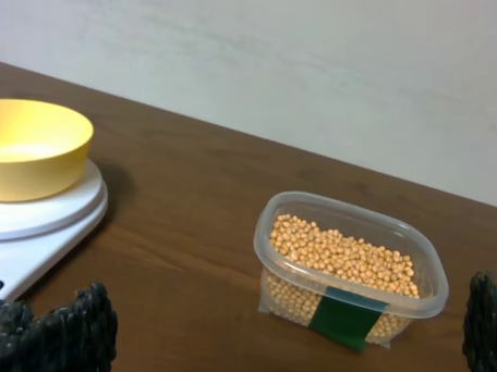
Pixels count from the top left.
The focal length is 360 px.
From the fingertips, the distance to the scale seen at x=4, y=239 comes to 0.27m.
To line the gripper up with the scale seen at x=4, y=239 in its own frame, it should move 0.21m to the left and 0.07m down.
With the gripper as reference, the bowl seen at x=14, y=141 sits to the left.
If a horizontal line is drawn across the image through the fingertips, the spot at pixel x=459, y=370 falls below it.
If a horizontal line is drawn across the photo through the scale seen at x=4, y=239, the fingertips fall below it.
